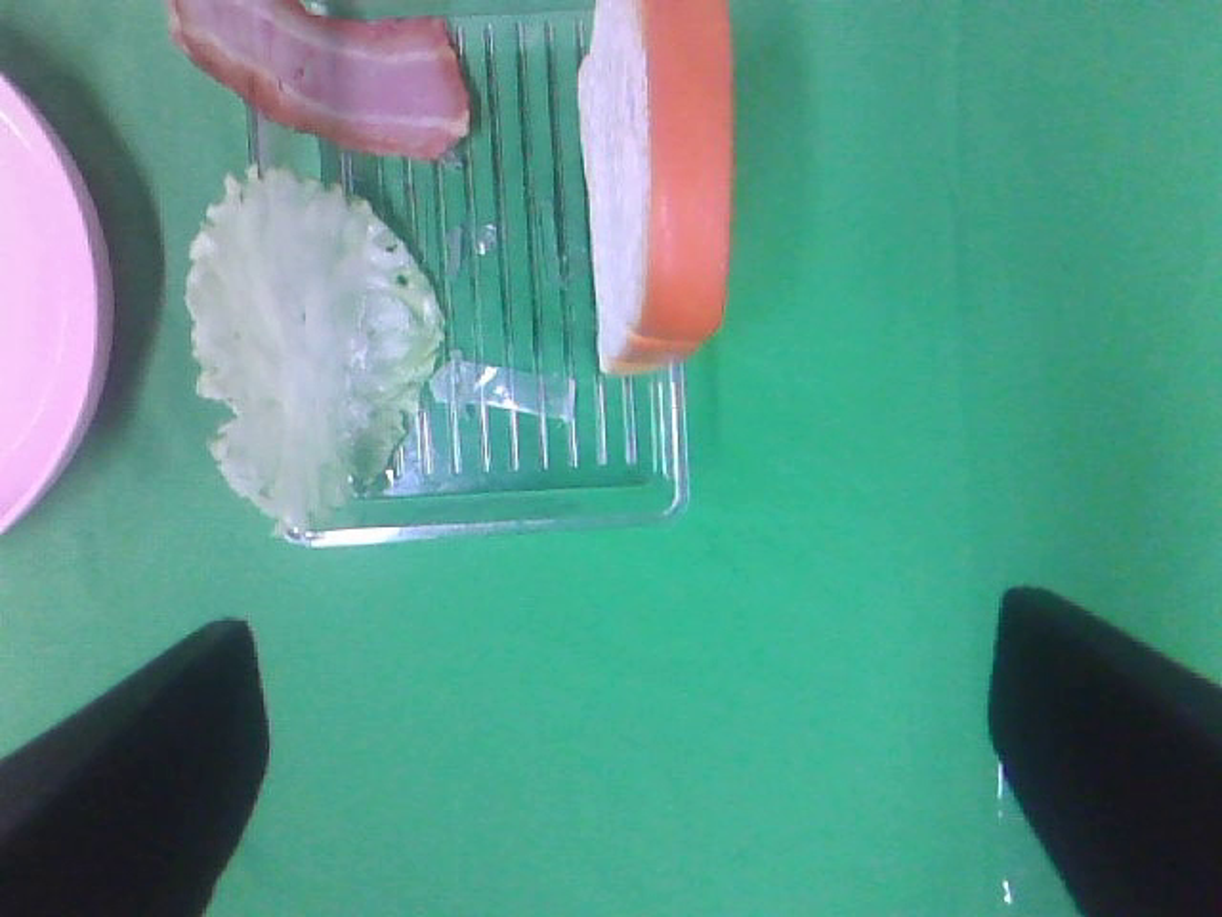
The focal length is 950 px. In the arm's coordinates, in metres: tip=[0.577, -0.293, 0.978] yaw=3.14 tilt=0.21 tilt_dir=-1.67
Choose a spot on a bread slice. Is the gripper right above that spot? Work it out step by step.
Bread slice: pixel (655, 85)
Going straight down, the gripper lands at: (582, 410)
Offset right in the image ≈ 0.012 m
Offset up in the image ≈ 0.088 m
Image right, in the arm's axes = (cos(yaw), sin(yaw)) = (cos(3.14), sin(3.14)) = (-1.000, 0.002)
Image up, in the arm's axes = (-sin(yaw), cos(yaw)) = (-0.002, -1.000)
Move = offset right × image right + offset up × image up = 0.012 × (-1.000, 0.002) + 0.088 × (-0.002, -1.000) = (-0.012, -0.088) m
New position = tip + move = (0.577, -0.293) + (-0.012, -0.088) = (0.565, -0.381) m
Length of the move = √((-0.012)² + (-0.088)²) = 0.089 m
Lined up (within 0.02 m)? 0.089 ≥ 0.02, so no
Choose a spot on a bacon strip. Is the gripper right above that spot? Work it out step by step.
Bacon strip: pixel (375, 86)
Going straight down, the gripper lands at: (582, 410)
Offset right in the image ≈ -0.074 m
Offset up in the image ≈ 0.115 m
Image right, in the arm's axes = (cos(yaw), sin(yaw)) = (cos(3.14), sin(3.14)) = (-1.000, 0.002)
Image up, in the arm's axes = (-sin(yaw), cos(yaw)) = (-0.002, -1.000)
Move = offset right × image right + offset up × image up = -0.074 × (-1.000, 0.002) + 0.115 × (-0.002, -1.000) = (0.074, -0.115) m
New position = tip + move = (0.577, -0.293) + (0.074, -0.115) = (0.651, -0.408) m
Length of the move = √(0.074² + (-0.115)²) = 0.137 m
Lined up (within 0.02 m)? 0.137 ≥ 0.02, so no
